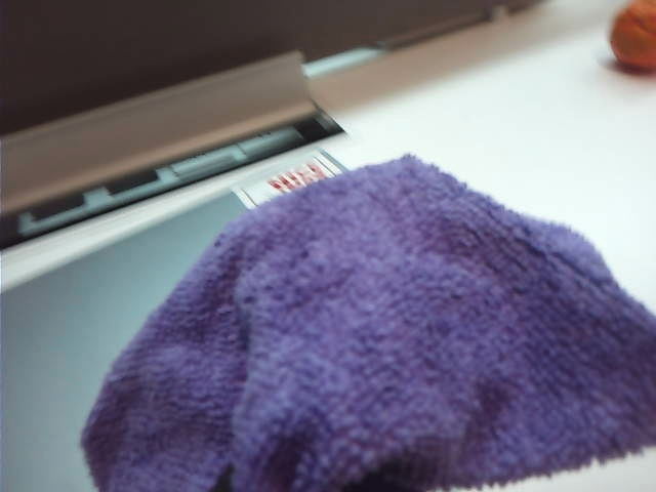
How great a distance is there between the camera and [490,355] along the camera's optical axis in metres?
0.100

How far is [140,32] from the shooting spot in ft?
1.566

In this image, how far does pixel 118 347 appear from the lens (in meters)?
0.306

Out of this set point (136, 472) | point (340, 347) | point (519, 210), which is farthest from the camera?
point (519, 210)

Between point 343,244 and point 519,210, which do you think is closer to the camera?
point 343,244

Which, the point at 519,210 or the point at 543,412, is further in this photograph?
the point at 519,210

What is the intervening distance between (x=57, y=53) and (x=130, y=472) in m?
0.468

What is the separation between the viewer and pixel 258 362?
91 mm

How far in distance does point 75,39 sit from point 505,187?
43.5cm

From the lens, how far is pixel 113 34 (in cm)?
46.7

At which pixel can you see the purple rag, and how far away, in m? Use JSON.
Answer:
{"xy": [410, 328], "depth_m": 0.095}

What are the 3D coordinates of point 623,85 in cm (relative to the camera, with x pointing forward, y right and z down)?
(53.8, 33.0, -18.6)

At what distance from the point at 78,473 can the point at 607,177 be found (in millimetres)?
457

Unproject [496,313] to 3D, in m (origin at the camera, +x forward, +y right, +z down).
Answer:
(0.103, 0.035, 0.015)

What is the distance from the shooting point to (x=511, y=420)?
100 millimetres

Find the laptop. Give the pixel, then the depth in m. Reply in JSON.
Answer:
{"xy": [63, 338], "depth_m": 0.314}

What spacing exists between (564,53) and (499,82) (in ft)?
0.384

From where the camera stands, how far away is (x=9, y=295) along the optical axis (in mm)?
347

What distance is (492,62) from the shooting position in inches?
24.05
